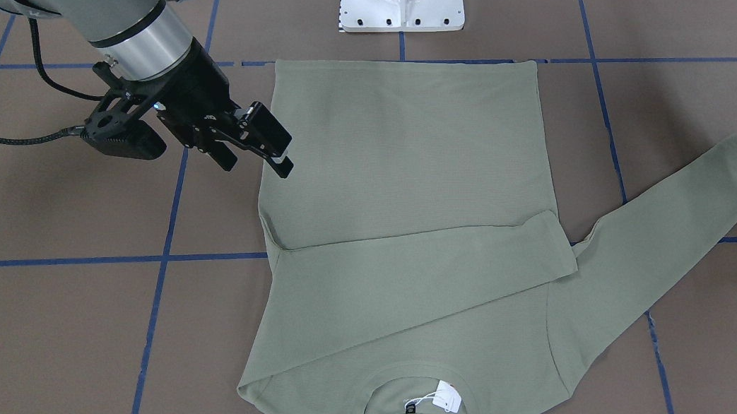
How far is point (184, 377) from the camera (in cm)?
73.4
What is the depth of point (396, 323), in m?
0.778
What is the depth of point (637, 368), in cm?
76.6
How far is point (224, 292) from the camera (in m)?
0.790
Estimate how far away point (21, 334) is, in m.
0.751
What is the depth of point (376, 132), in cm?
92.6
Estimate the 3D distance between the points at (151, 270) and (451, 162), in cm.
54.1
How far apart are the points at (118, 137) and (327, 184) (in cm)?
46.7
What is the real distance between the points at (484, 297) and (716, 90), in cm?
66.4
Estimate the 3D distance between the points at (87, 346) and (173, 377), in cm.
14.9
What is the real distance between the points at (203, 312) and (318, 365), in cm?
20.7
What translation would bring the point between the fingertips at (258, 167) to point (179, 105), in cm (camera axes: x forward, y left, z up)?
-12.9, 2.9, 5.5
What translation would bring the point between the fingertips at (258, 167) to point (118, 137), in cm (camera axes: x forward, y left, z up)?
-17.8, 5.5, 1.9
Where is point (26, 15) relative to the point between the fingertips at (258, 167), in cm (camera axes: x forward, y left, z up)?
-18.0, 13.2, 12.4
